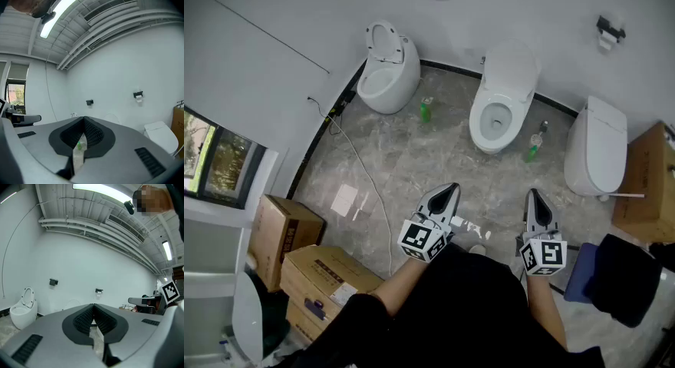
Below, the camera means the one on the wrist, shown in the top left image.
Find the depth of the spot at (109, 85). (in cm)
Roughly 123.8 centimetres.
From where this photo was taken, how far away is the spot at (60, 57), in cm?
The camera is 173.6 centimetres from the spot at (60, 57).
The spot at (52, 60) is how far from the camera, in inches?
61.3 inches, roughly.
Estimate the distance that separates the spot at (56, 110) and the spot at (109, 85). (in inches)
Best guess: 73.8 inches.
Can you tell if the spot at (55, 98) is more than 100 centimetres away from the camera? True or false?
True
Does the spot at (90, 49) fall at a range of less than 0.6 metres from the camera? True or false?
False
